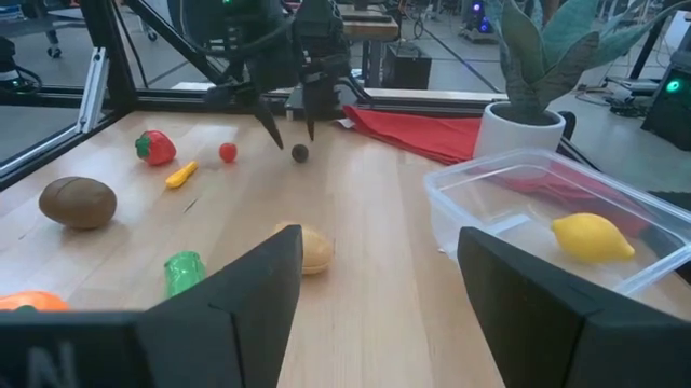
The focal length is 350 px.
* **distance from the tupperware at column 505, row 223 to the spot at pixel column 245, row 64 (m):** 0.330
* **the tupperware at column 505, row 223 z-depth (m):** 0.374
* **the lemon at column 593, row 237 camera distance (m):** 0.304
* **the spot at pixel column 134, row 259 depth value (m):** 0.317
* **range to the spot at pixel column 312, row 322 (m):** 0.266
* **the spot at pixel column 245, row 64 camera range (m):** 0.377
